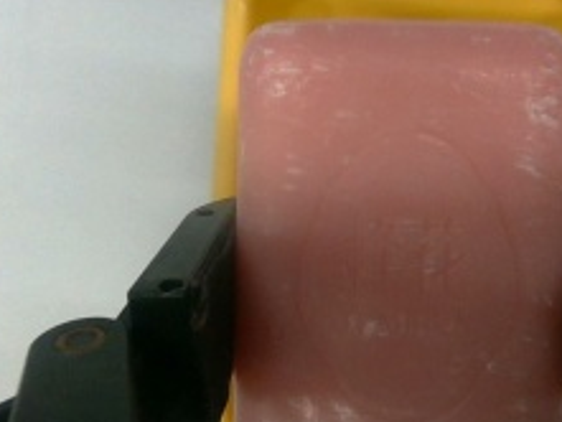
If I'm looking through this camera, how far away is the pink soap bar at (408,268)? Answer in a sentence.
The pink soap bar at (408,268) is at a depth of 2.8 in.

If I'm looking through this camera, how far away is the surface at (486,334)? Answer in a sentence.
The surface at (486,334) is at a depth of 2.8 in.

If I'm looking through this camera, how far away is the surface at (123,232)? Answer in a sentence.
The surface at (123,232) is at a depth of 6.7 in.

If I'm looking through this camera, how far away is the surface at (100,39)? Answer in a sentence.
The surface at (100,39) is at a depth of 6.7 in.

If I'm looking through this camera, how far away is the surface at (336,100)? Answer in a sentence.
The surface at (336,100) is at a depth of 3.0 in.

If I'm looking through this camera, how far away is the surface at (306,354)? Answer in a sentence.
The surface at (306,354) is at a depth of 3.0 in.

